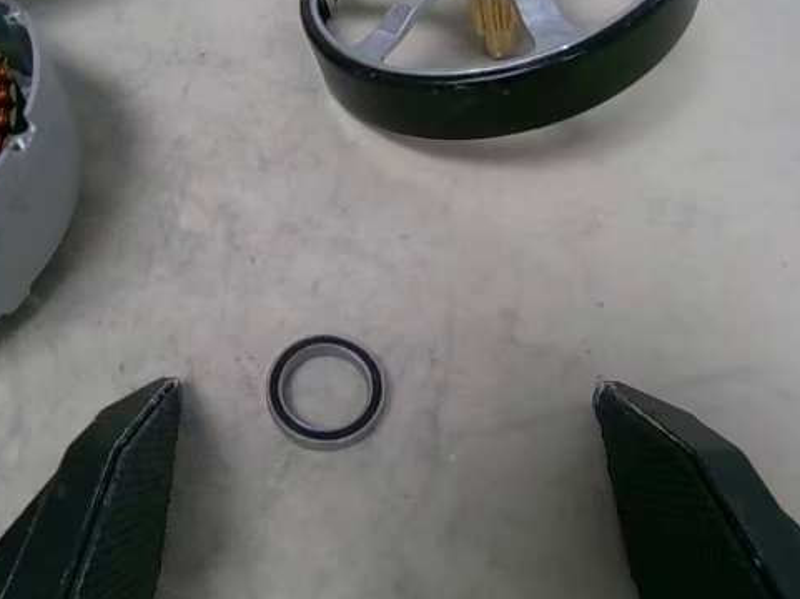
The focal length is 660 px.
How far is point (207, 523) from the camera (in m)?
0.100
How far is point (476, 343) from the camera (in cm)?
11.2
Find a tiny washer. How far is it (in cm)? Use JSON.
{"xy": [318, 440], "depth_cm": 10.4}
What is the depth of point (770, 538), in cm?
6.5
